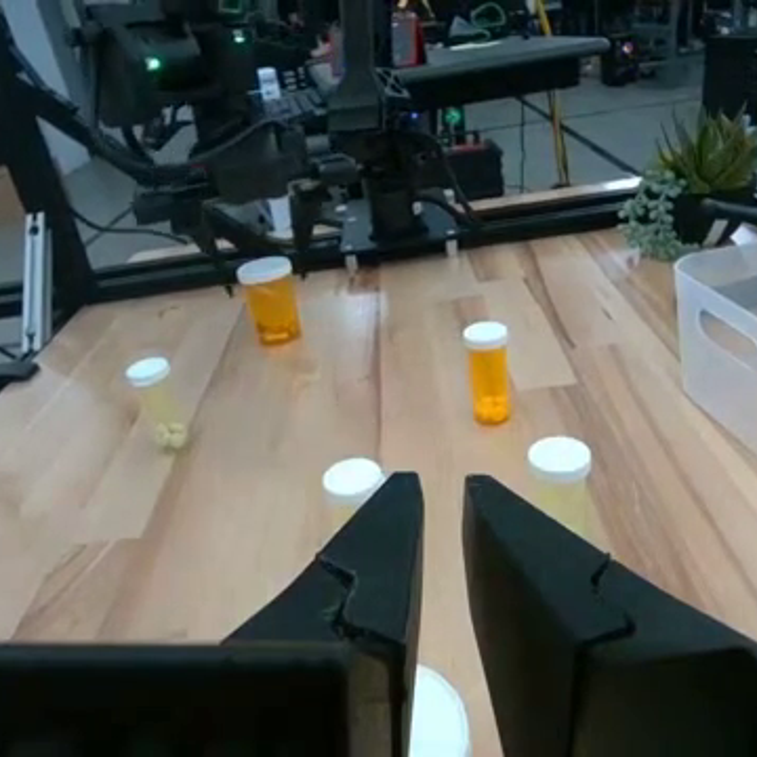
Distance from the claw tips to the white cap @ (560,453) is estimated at 19.4 cm.
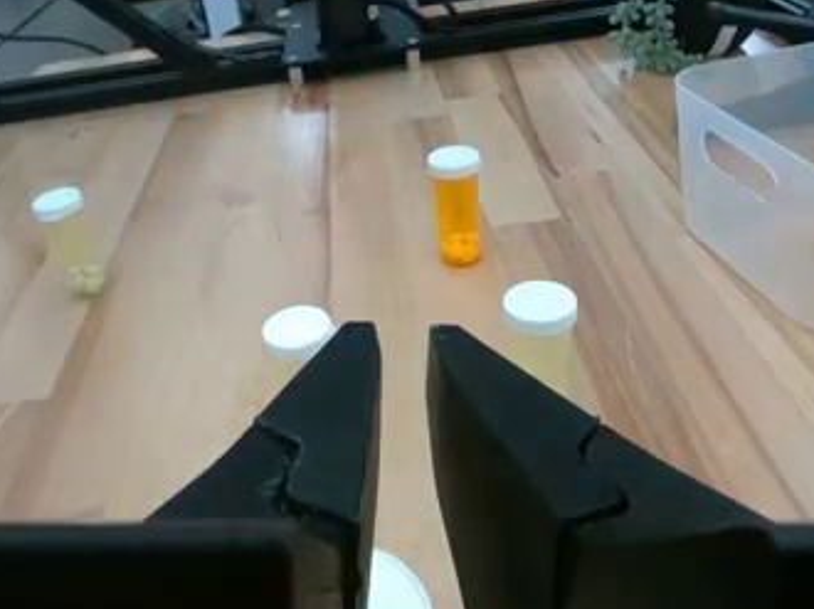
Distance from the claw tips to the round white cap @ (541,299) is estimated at 19.4 cm.
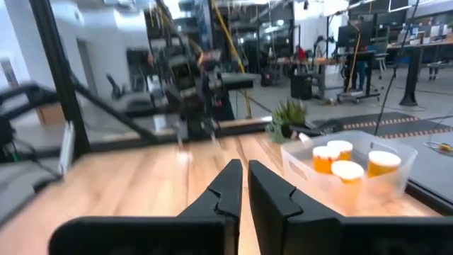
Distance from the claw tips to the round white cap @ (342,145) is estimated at 40.9 cm.
